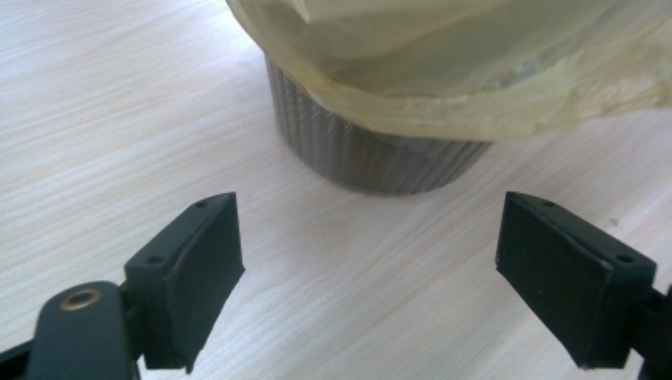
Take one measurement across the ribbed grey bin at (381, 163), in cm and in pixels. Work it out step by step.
True size: about 12.9 cm
Opposite edges: (276, 111), (454, 178)
Size in pixels = sqrt((454 - 276)^2 + (178 - 111)^2) = 190 px
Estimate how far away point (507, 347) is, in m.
0.202
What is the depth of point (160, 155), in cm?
23.7
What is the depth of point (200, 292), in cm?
7.6
